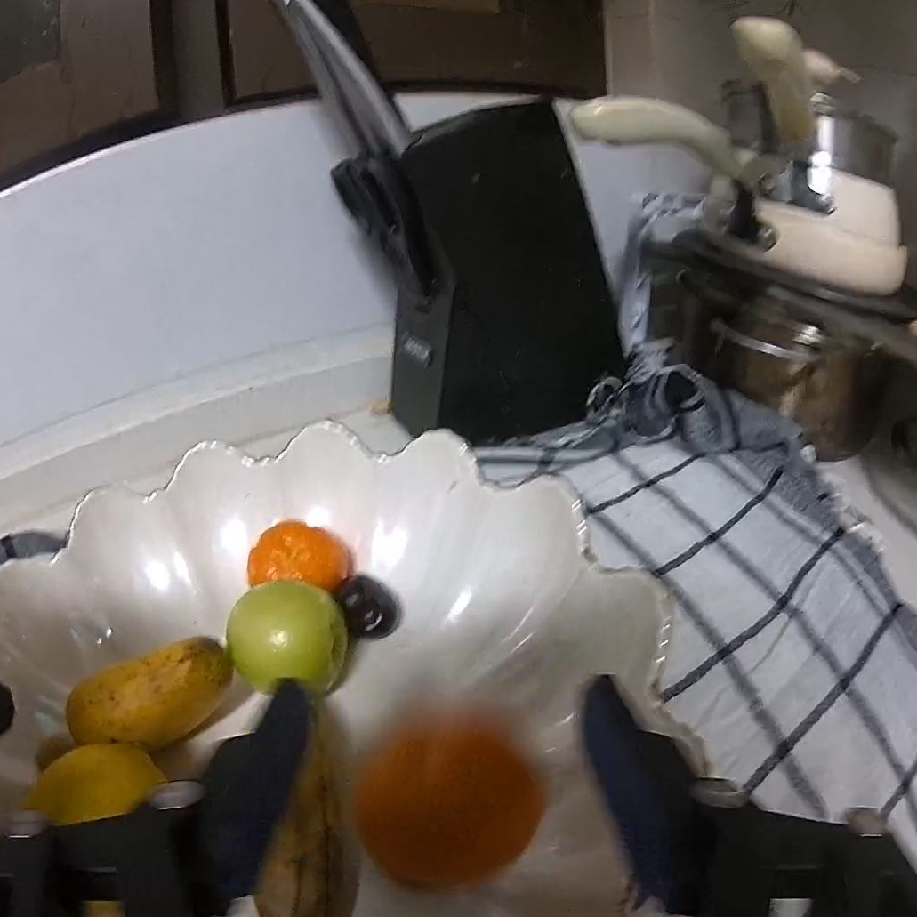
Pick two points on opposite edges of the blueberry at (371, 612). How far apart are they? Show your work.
Actual size ≈ 2.9 cm
Endpoints: (356, 575), (382, 637)
Size in pixels = √((382 − 356)² + (637 − 575)²) = 67 px
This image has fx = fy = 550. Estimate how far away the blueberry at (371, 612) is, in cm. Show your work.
Distance = focal length × actual size ÷ size in pixels = 550 × 2.9 ÷ 67 = 23.8 cm
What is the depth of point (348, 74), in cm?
19.7
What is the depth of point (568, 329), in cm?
33.7
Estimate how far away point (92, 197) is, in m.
0.258
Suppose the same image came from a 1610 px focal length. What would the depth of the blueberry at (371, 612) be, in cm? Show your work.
Distance = focal length × actual size ÷ size in pixels = 1610 × 2.9 ÷ 67 = 69.7 cm
